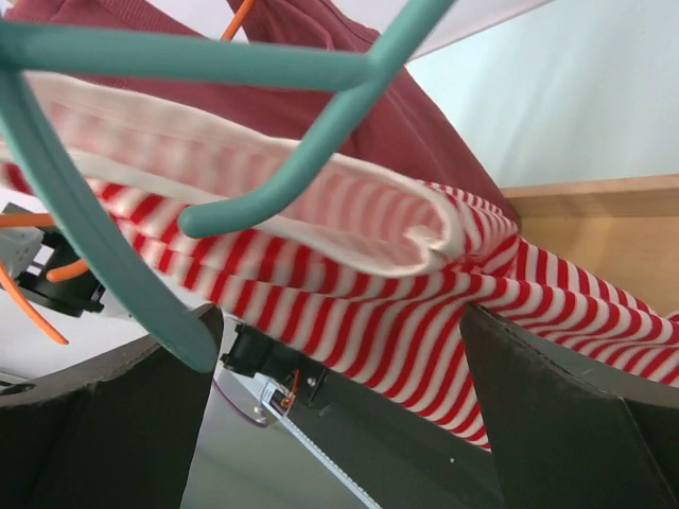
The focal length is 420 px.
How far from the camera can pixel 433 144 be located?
41.7 centimetres

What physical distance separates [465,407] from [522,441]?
0.196ft

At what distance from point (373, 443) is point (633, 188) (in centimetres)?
40.3

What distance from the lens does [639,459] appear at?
0.061 meters

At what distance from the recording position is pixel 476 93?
2.378 feet

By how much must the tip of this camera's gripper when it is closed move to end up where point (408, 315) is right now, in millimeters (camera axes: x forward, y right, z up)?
(-3, 24, -4)

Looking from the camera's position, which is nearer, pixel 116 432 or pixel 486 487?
pixel 116 432

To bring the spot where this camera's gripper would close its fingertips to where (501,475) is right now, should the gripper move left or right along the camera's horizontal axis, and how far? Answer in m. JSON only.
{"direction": "right", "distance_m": 0.045}

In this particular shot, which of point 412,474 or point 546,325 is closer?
point 546,325

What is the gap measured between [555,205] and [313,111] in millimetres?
302

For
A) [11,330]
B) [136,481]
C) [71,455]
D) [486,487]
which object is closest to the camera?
[71,455]

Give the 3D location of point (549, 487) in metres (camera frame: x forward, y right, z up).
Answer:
(0.088, 0.044, -0.049)

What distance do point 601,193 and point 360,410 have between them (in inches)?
15.42

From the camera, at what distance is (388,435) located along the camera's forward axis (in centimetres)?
50.9

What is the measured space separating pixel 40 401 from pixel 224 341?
58.9 centimetres

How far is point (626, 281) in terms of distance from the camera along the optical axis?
395 millimetres

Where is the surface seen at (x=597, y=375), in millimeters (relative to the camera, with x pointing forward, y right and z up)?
(79, 49, -23)

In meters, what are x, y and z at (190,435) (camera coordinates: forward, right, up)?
(0.119, -0.044, -0.052)

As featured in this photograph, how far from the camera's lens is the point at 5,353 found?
750mm

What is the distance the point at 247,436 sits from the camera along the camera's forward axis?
2.393ft

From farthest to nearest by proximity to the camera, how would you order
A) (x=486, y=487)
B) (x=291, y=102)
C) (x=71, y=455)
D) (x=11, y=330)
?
(x=11, y=330)
(x=486, y=487)
(x=291, y=102)
(x=71, y=455)

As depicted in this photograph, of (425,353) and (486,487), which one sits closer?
(425,353)

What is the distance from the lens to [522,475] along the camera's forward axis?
0.100 m

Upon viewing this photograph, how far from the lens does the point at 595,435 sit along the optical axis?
0.071 meters

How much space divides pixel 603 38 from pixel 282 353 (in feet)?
2.203

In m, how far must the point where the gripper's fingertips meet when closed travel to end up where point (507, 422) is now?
0.066

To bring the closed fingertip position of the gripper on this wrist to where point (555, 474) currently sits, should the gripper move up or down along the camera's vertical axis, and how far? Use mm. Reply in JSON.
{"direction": "down", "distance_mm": 28}
